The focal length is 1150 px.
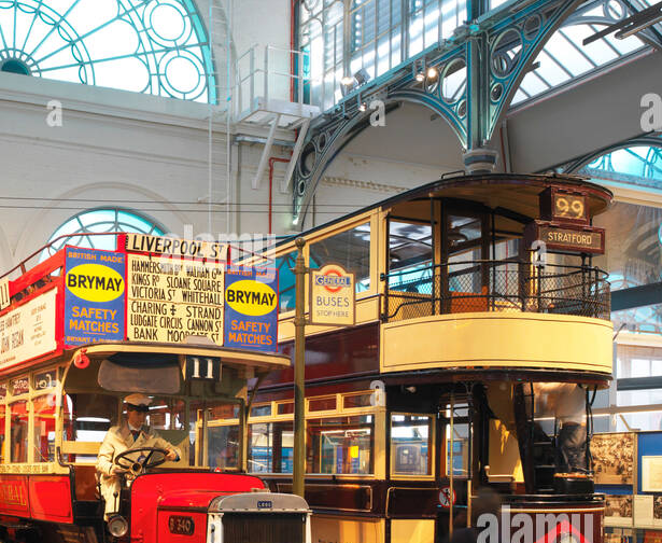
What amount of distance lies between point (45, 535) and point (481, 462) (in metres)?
4.76

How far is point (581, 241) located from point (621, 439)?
14.2ft

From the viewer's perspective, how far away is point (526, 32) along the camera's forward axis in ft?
64.3

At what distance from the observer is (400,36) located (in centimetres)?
2527

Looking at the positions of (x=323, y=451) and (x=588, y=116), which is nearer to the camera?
(x=323, y=451)

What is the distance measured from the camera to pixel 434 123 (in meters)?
28.2

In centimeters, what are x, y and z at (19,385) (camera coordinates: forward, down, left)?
(1239, 125, 343)

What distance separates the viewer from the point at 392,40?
25635 millimetres

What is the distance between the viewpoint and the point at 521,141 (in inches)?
1079

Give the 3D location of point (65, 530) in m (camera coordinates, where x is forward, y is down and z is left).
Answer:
(10.85, 2.50, 2.56)

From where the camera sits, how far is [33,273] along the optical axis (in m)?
12.0

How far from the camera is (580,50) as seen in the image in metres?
25.2

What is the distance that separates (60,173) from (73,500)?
15.5 m

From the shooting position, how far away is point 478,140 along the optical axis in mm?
20012

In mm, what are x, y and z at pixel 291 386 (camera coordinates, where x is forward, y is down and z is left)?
(14828, 1482, 519)

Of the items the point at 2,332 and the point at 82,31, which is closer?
the point at 2,332

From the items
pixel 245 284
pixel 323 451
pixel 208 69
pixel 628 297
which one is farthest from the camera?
pixel 208 69

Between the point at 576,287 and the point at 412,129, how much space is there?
15.9 metres

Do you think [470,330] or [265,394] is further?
[265,394]

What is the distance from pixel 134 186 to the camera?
25847 mm

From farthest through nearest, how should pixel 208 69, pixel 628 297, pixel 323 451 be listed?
1. pixel 208 69
2. pixel 628 297
3. pixel 323 451

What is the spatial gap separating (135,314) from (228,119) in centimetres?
1606

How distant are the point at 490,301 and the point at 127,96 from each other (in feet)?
48.5
